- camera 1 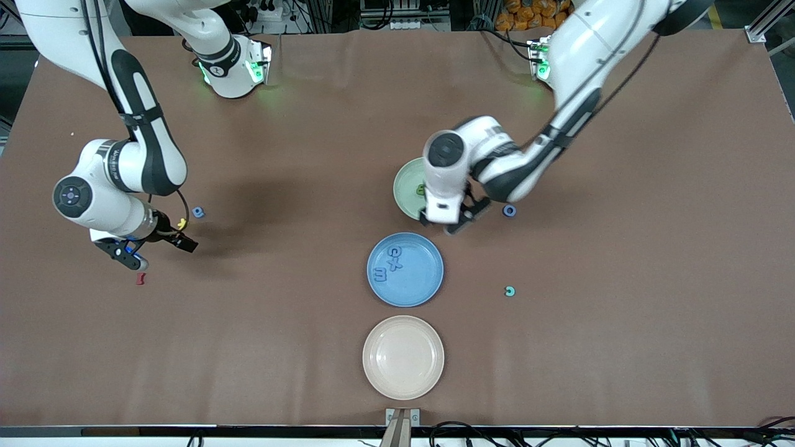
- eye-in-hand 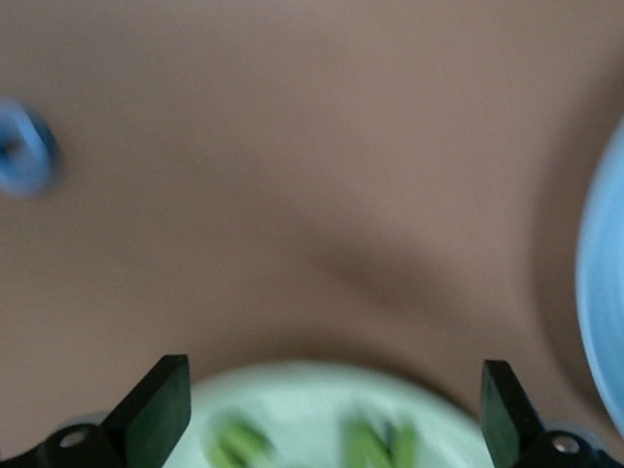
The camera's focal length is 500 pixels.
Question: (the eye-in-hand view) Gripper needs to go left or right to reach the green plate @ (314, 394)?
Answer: left

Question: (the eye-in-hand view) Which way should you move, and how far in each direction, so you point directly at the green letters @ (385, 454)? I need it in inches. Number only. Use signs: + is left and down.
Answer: (-0.7, 1.8)

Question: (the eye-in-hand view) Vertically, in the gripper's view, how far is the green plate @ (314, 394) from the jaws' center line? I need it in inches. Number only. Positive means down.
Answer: 0.8

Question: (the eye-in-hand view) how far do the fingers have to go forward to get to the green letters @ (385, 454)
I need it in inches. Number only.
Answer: 1.2

